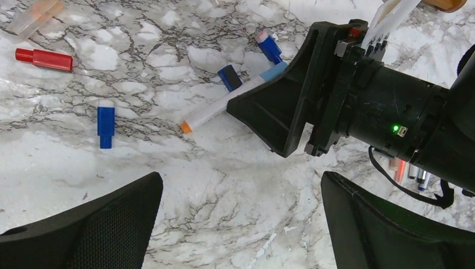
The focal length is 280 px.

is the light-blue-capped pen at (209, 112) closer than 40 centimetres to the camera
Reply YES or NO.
YES
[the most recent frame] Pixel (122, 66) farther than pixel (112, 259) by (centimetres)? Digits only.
15.3
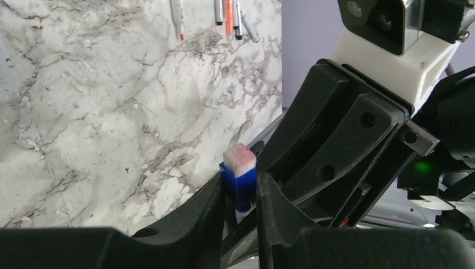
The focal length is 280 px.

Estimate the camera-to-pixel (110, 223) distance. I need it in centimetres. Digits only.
28.4
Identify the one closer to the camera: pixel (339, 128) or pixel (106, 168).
pixel (339, 128)
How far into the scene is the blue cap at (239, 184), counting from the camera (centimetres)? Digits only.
12.2
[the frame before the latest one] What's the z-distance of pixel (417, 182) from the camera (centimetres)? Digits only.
43.5
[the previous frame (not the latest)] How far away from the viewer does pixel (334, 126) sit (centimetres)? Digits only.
19.7
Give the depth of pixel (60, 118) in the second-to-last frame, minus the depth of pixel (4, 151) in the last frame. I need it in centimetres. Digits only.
3.6
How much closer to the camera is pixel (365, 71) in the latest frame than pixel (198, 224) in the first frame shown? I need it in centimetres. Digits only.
13.3
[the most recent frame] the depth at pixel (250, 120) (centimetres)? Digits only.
57.1
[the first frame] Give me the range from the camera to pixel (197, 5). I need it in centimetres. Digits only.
27.3
